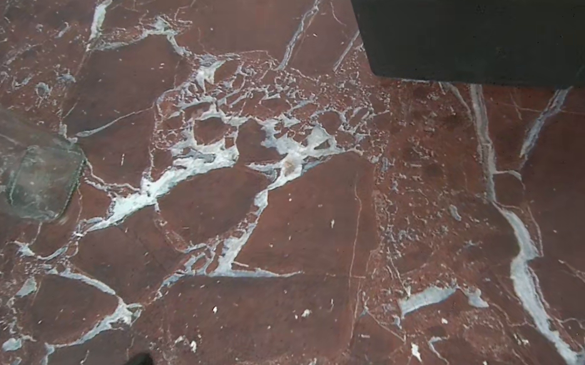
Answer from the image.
Compute the depth of the point at column 120, row 160 in camera coordinates. Answer: 332 mm
From this vantage point, how far off is the point at column 42, row 115? Answer: 365 mm
Is the point at column 485, row 239 more distant from the camera than 200 mm? Answer: Yes
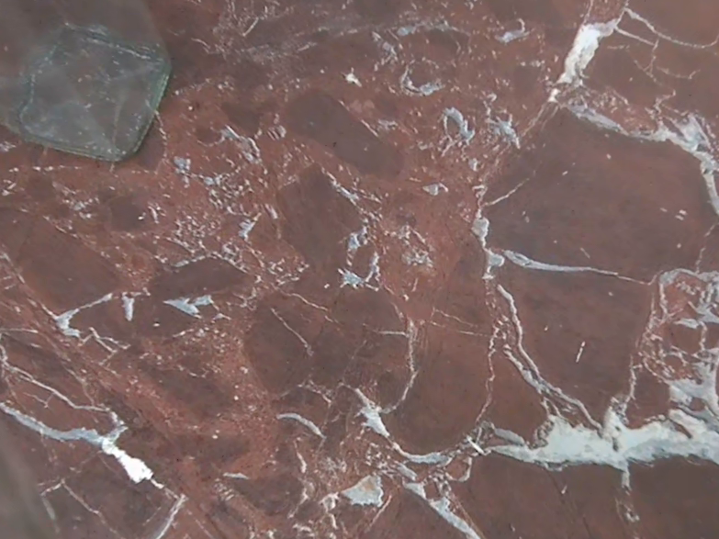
Compute the depth of the point at column 662, row 204 in camera coordinates. Answer: 249 mm
From this vantage point, how far off is the point at column 254, row 156? Answer: 267 mm
Is the point at column 580, row 494 more distant from the camera than 500 mm? Answer: No
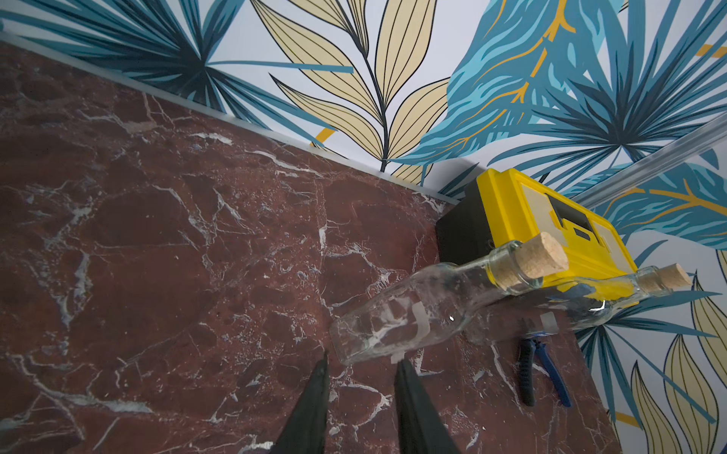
Compute the depth of the point at column 607, row 168 in camera coordinates. Answer: 611 mm
From this vantage point, how far off is the point at column 590, row 183? Answer: 648 mm
Is the point at column 531, row 392 more distant from the camera than 960 mm? Answer: No
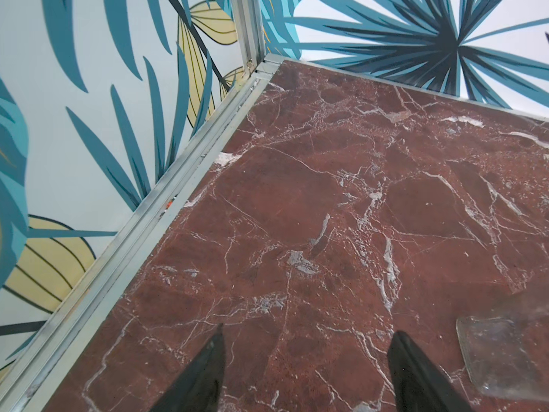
Compute the depth of the point at column 16, row 144 in camera coordinates. Answer: 225 mm
From this vantage point, how far off is the point at column 305, row 394? Answer: 196 mm
Is the point at column 465, row 327 more distant from the camera than 83 mm? Answer: Yes
